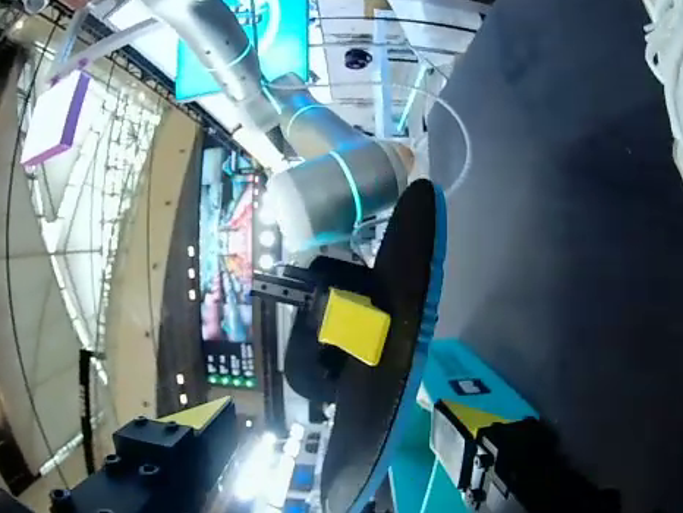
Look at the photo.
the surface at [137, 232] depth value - 477 cm.
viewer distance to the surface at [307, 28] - 112 cm.
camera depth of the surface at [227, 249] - 634 cm.
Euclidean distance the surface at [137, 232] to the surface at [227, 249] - 206 cm.
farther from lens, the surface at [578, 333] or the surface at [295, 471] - The surface at [295, 471].
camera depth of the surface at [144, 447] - 6 cm.
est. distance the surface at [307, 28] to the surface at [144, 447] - 152 cm.
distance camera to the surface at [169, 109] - 490 cm.
